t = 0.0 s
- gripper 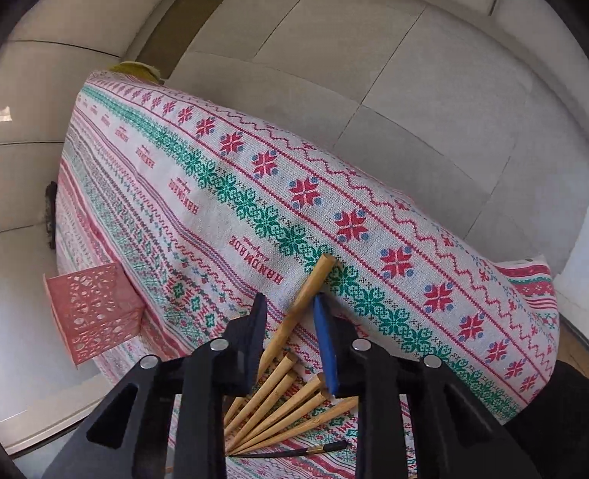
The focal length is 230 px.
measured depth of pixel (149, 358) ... 6.4 cm
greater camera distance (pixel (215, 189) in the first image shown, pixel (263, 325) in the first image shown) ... pixel (215, 189) in the first image shown
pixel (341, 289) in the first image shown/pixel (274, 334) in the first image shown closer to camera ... pixel (341, 289) in the first image shown
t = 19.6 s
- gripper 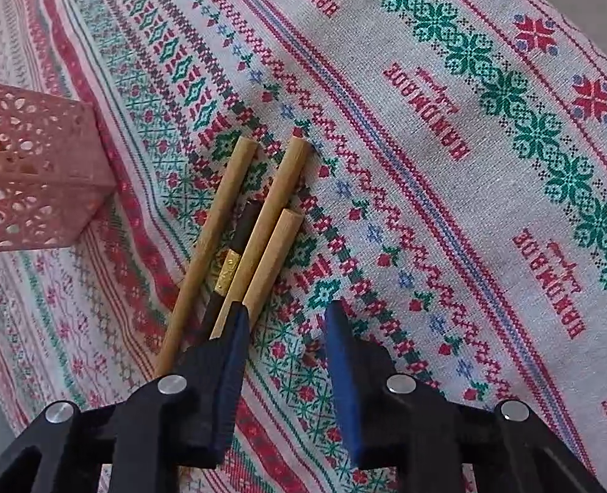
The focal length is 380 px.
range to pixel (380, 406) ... 7.8 cm
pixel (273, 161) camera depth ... 14.2 cm
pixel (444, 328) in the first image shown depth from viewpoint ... 9.7 cm
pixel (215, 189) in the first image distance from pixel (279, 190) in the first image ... 4.4 cm
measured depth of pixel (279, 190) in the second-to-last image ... 12.2 cm
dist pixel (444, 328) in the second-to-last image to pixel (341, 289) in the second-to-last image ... 6.1 cm
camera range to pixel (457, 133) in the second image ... 11.1 cm
